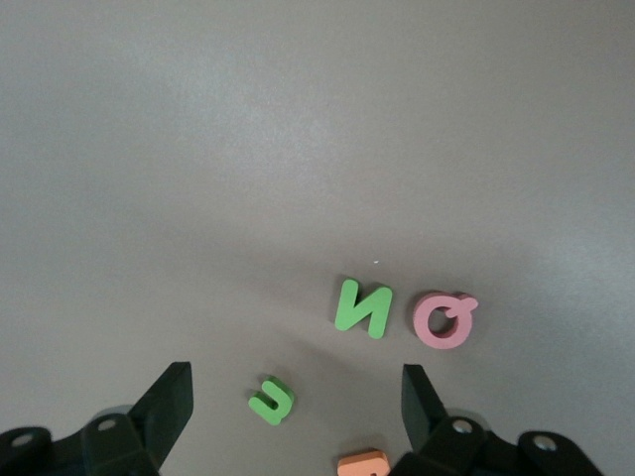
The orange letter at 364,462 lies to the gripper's right.
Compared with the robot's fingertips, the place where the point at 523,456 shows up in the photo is lower.
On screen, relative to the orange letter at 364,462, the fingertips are higher.
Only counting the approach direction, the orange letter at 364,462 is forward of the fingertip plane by 0.067 m.
